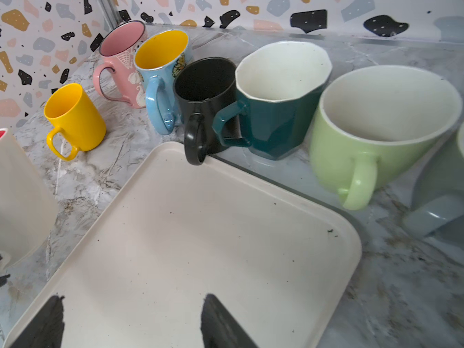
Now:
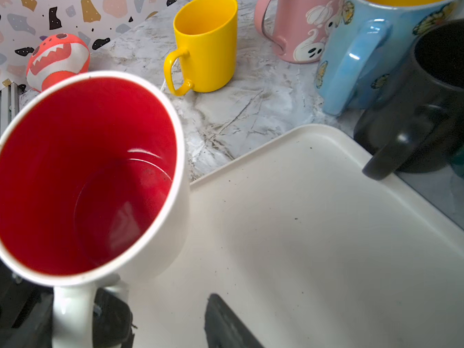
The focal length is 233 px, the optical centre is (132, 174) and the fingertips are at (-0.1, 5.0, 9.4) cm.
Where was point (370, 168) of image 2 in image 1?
[187, 159]
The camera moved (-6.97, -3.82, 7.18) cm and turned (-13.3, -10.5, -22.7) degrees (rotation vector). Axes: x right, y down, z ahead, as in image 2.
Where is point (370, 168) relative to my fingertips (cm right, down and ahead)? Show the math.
Same point in image 1: (187, 159)
Lens distortion: small
With the camera's turn undone = (187, 159) rotated by (13.3, 10.5, 22.7) degrees = (249, 136)
Shift in x = 249 − 370 = -121 px
Pixels from centre = 249 − 132 = 117 px
Depth = (focal length × move right − pixels from centre × move ahead) ÷ shift = (233 × (-6.97) − 117 × 7.18) ÷ (-121) = (-1624.01 − 840.06) ÷ (-121) = -2464.07 ÷ (-121) = 20.4 cm
Right of the camera ≈ 21.0 cm
Down from the camera ≈ -0.5 cm
Offset = (right, down, depth) − fingertips = (21.0, -0.5, 20.4) − (-0.1, 5.0, 9.4) = (21.1, -5.5, 11.0) cm
Between the fingers? no
